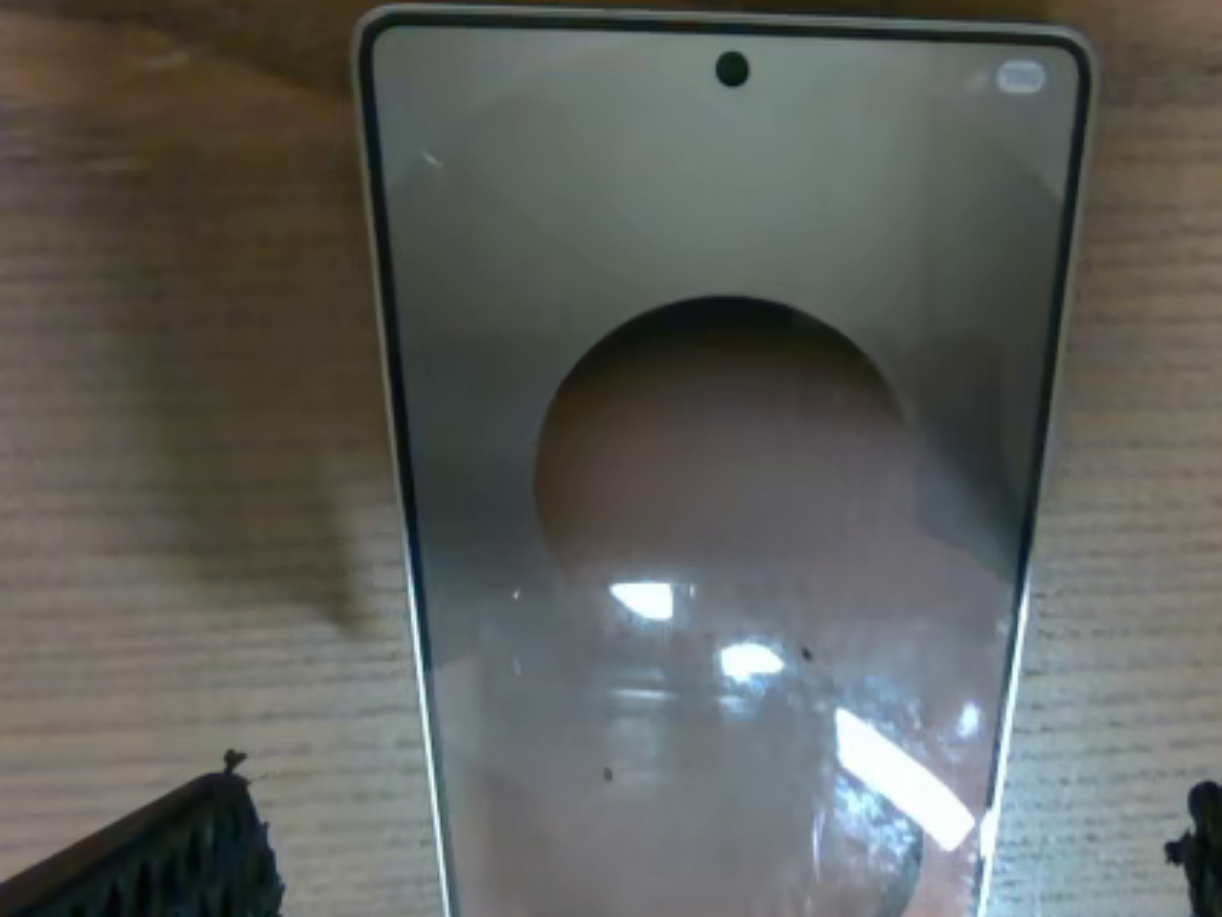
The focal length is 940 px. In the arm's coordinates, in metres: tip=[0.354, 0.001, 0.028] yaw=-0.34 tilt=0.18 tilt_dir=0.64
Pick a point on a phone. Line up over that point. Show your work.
Phone: at (726, 214)
Where the gripper would land: (717, 700)
Offset right in the picture ≈ 0.001 m
Offset up in the picture ≈ 0.061 m
Picture right, in the arm's axes = (cos(yaw), sin(yaw)) = (cos(-0.34), sin(-0.34)) = (0.943, -0.333)
Picture up, in the arm's axes = (-sin(yaw), cos(yaw)) = (0.333, 0.943)
Move = offset right × picture right + offset up × picture up = 0.001 × (0.943, -0.333) + 0.061 × (0.333, 0.943) = (0.021, 0.057) m
Target = tip + move = (0.354, 0.001) + (0.021, 0.057) = (0.375, 0.058) m
Distance to move = √(0.021² + 0.057²) = 0.061 m
Already lined up (within 0.02 m)? 0.061 ≥ 0.02, so no
